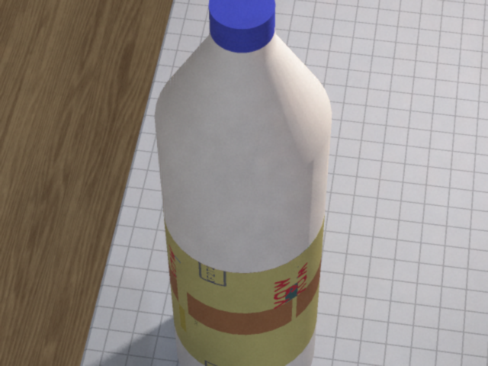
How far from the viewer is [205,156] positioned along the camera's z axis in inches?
24.88

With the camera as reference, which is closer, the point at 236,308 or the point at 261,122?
the point at 261,122

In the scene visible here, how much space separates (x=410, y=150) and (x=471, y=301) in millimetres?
127

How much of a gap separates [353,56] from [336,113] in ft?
0.18

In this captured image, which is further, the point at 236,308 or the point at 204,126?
the point at 236,308

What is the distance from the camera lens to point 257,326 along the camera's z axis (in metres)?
0.74

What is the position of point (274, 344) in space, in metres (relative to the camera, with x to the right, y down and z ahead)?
(0.017, 0.093, 0.766)

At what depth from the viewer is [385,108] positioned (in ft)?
3.15

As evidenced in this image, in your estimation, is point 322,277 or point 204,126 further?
point 322,277

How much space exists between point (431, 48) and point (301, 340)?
0.995ft

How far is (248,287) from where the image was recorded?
0.71 m

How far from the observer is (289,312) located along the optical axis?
745 millimetres

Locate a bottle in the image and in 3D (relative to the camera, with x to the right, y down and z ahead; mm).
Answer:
[244, 193], at (0, 5, 639)

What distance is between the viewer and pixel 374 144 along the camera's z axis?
3.091 ft

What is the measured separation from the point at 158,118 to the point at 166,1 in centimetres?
138.7

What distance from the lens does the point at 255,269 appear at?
0.69 metres

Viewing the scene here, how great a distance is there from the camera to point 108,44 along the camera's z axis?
1967mm

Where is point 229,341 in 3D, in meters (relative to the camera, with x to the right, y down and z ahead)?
(-0.008, 0.090, 0.758)
